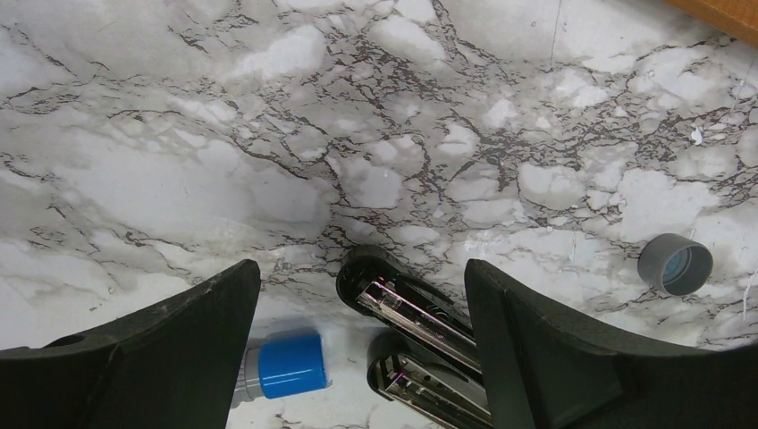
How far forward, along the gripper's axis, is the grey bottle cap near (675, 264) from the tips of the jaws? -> 1.6 inches
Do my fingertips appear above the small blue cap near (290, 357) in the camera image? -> yes
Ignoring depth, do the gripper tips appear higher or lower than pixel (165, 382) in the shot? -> higher
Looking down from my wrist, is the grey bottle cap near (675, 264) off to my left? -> no
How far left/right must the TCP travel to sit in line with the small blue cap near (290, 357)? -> 1.5 inches left
